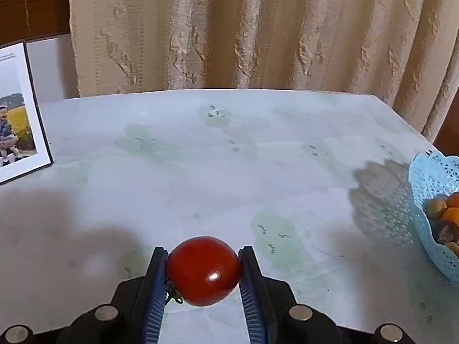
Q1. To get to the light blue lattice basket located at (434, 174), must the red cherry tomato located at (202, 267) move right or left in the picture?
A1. right

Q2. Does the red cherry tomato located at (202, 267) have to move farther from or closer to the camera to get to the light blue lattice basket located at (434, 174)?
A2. farther

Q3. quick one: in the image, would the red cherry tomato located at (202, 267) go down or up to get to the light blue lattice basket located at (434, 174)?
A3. up

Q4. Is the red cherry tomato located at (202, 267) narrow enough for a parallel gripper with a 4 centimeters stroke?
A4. yep

